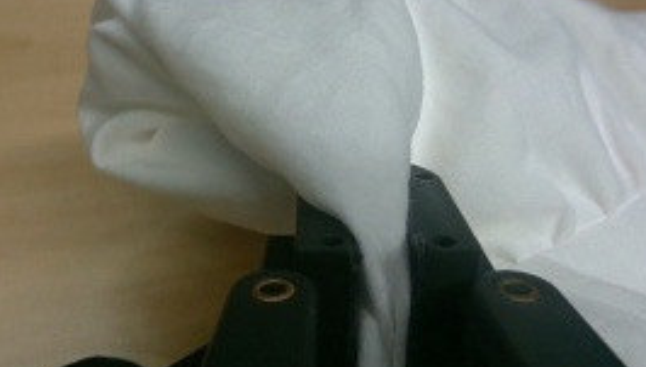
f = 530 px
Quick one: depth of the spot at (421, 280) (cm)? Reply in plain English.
The camera is 7.8 centimetres from the spot at (421, 280).
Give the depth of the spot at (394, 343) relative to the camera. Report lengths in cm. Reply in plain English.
About 8.3 centimetres from the camera.
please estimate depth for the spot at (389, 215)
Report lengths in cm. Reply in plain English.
Roughly 9.0 centimetres from the viewpoint.
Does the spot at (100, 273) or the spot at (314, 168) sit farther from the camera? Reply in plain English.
The spot at (100, 273) is deeper.
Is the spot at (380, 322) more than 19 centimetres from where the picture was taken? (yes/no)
No
